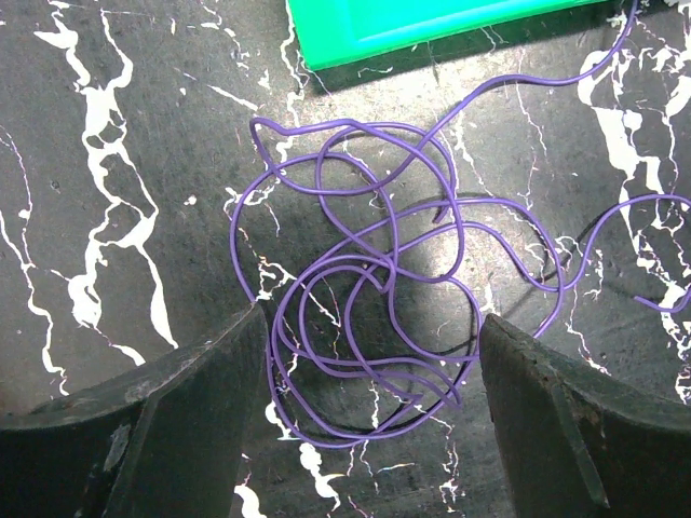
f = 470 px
Operator: Depth reading at the spot at pixel column 653, row 370 (centimeters)? Round it.
Robot: 20 cm
Operator: How far apart are the spot at pixel column 479, row 474 and the spot at pixel column 409, row 381 in real space, point to point (centimeters)? Round it.
Robot: 6 cm
Operator: Does the gap between the lens and the spot at pixel column 7, row 245 exceed 40 cm? (yes/no)
Robot: No
Operator: Report the depth value at the spot at pixel column 479, row 474. (Unit: centimeters) Round it.
Robot: 20 cm
